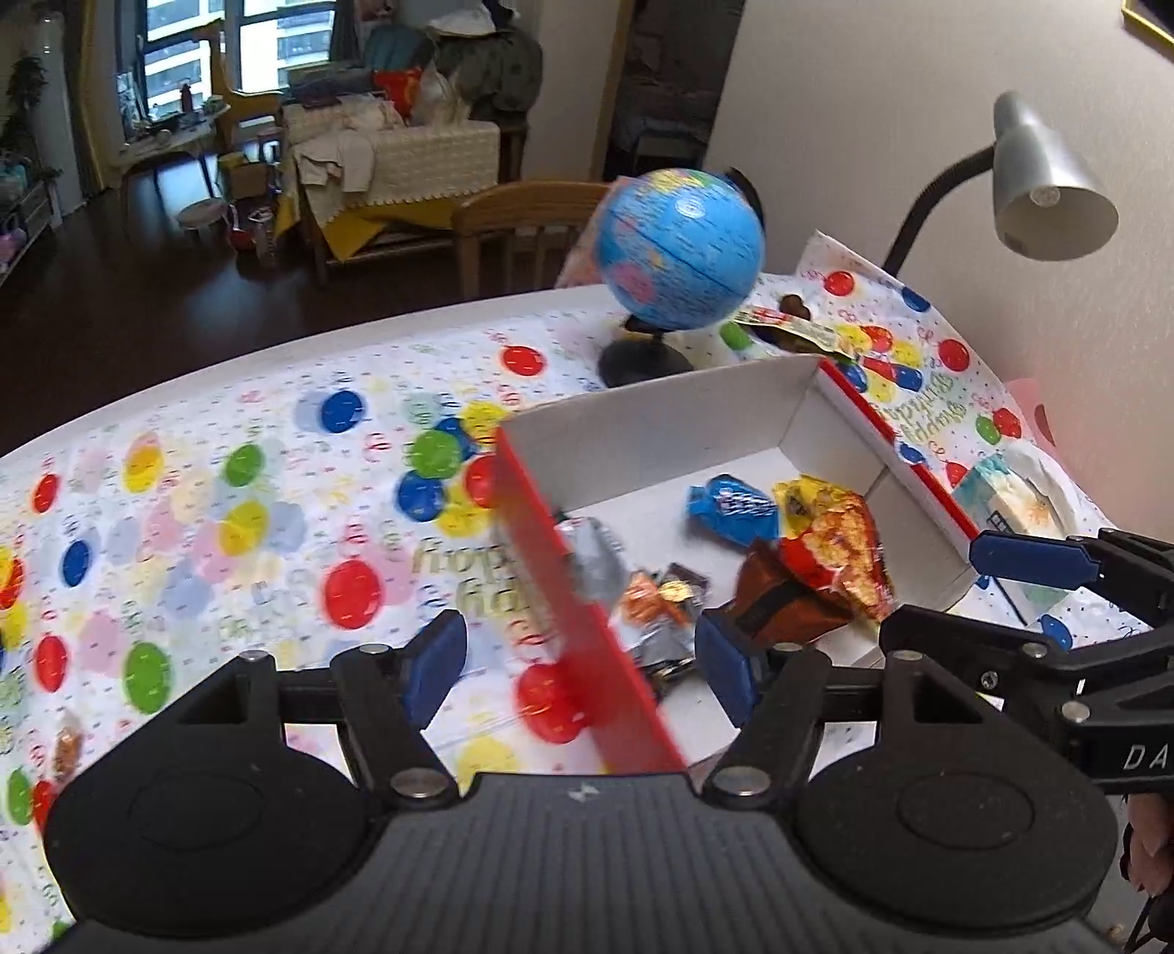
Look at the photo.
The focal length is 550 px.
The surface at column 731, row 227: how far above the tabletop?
Relative to the tabletop, the height of the surface at column 731, row 227 is 18.0 cm.
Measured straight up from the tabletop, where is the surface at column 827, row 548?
Relative to the tabletop, the height of the surface at column 827, row 548 is 6.7 cm.
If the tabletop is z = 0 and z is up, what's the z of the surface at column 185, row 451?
The surface at column 185, row 451 is 0.0 cm above the tabletop.
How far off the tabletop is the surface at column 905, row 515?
Relative to the tabletop, the height of the surface at column 905, row 515 is 6.0 cm.
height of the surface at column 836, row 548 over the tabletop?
Relative to the tabletop, the height of the surface at column 836, row 548 is 6.9 cm.
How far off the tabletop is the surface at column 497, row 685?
Relative to the tabletop, the height of the surface at column 497, row 685 is 0.0 cm.
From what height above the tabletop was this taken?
The camera is 32.7 cm above the tabletop.
